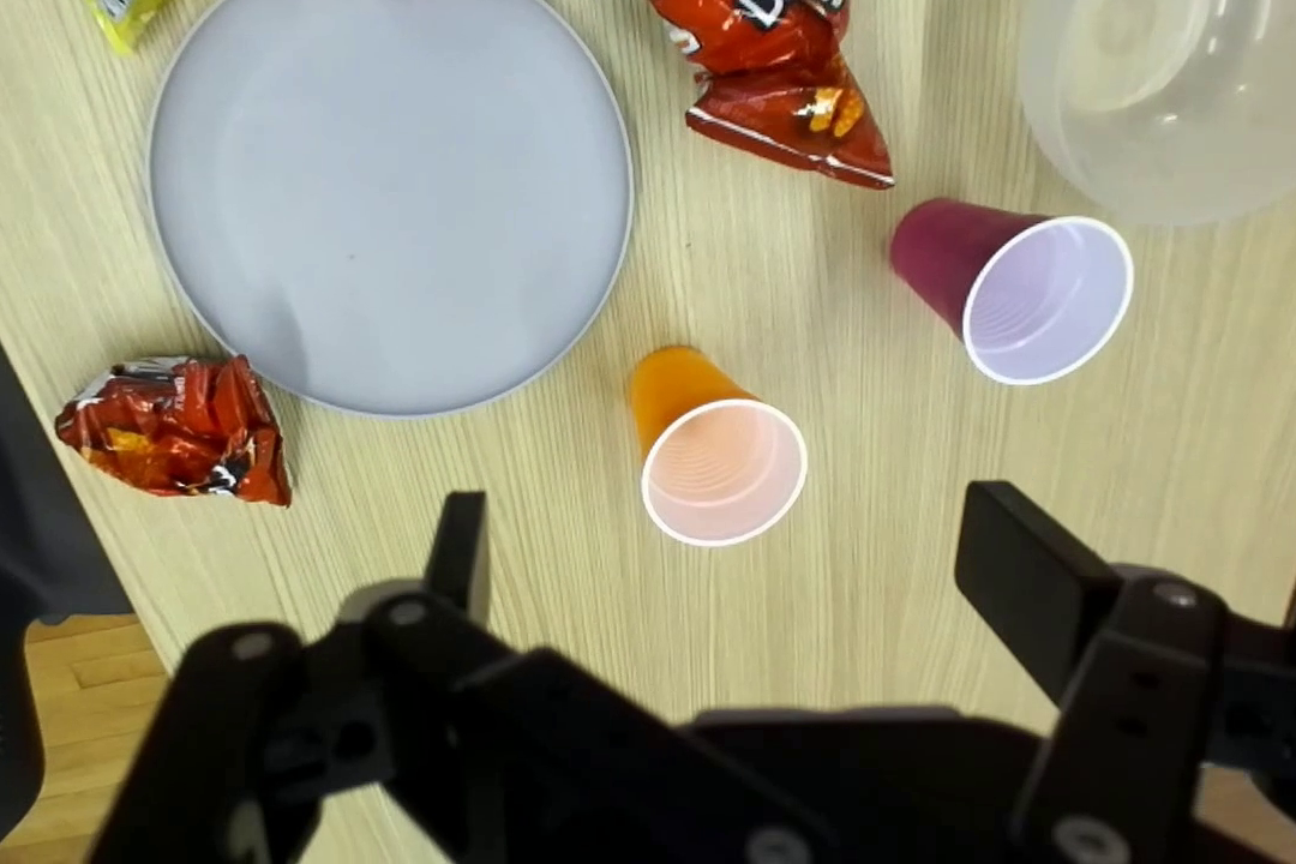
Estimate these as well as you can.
Suppose someone pokes the purple cup at (1018, 274) so it slides left in the picture; does it go away from the centre or toward the centre of the frame?
toward the centre
If the image were rotated by 180 degrees, would the orange cup at (725, 448) lie to the right or left of the purple cup at (1018, 274)?
right
To retreat from the round grey plate at (389, 160), should a gripper at the image's centre head right or left in the picture?
right
If each half of the frame held a separate inventory, which half's inventory, right or left, would be missing the round grey plate at (389, 160)?
right
